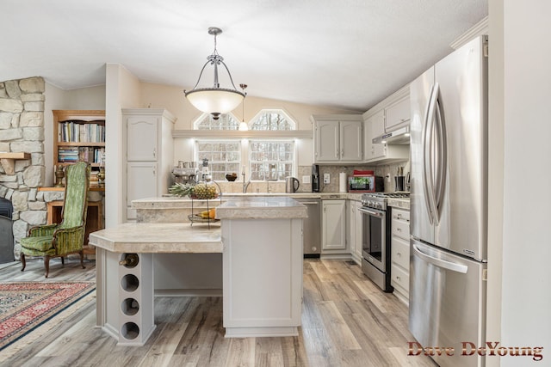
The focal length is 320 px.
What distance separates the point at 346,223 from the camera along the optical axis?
15.8 ft

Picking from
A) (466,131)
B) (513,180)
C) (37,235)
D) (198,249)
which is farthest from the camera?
(37,235)

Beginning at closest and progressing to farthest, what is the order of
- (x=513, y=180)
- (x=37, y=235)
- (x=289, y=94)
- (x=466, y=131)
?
(x=513, y=180), (x=466, y=131), (x=37, y=235), (x=289, y=94)

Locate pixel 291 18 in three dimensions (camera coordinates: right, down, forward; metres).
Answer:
(0.14, -1.43, 2.79)

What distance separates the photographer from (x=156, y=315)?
268cm

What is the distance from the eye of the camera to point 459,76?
1748 millimetres

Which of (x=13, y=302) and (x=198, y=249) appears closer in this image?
(x=198, y=249)

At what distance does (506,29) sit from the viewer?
1.31m

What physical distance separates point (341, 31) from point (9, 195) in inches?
198

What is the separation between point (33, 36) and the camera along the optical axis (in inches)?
141

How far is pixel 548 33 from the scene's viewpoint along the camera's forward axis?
123 cm

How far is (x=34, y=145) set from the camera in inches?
183

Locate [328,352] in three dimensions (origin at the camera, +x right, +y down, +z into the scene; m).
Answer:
(0.34, 1.10, 2.10)

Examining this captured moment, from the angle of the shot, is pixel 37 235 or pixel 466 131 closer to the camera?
pixel 466 131

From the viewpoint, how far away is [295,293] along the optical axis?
89.0 inches

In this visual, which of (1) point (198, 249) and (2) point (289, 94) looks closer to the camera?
(1) point (198, 249)

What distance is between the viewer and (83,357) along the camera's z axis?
204cm

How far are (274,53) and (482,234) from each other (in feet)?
9.37

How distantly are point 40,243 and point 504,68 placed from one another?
469 cm

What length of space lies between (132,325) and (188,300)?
28.3 inches

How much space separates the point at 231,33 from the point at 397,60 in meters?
1.72

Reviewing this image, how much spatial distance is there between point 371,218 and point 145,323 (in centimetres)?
256

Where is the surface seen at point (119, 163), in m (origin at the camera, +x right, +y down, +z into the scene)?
(-2.21, -0.28, 4.56)
